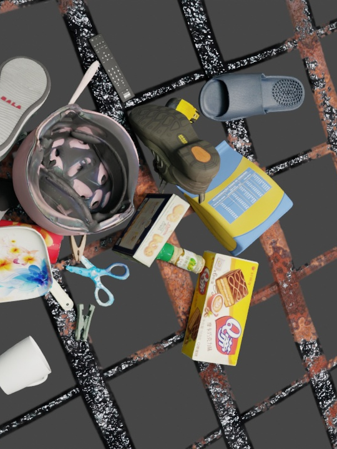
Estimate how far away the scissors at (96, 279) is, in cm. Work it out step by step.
Edge pixels: (69, 265), (108, 306)
Physical span parallel to the image plane ≈ 11.5 cm
Apparent span = √((108 - 69)² + (306 - 265)²) = 57 px
Focal length ≈ 570 px
Distance from the camera = focal length × physical span / apparent span = 570 × 11.5 / 57 = 115.0 cm
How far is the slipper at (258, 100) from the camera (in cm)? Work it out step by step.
Edge pixels: (199, 97), (305, 97)
Physical span parallel to the image plane ≈ 22.7 cm
Apparent span = 305 - 199 = 106 px
Distance from the camera = focal length × physical span / apparent span = 570 × 22.7 / 106 = 122.1 cm
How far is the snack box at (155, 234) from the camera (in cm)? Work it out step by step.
Edge pixels: (174, 194), (131, 258)
Physical span parallel to the image plane ≈ 15.2 cm
Apparent span = √((174 - 131)² + (258 - 194)²) = 77 px
Distance from the camera = focal length × physical span / apparent span = 570 × 15.2 / 77 = 112.5 cm
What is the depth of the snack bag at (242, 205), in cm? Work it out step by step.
Edge pixels: (215, 146), (284, 214)
Physical span parallel to the image plane ≈ 20.6 cm
Apparent span = √((284 - 215)² + (214 - 146)²) = 97 px
Distance from the camera = focal length × physical span / apparent span = 570 × 20.6 / 97 = 121.1 cm
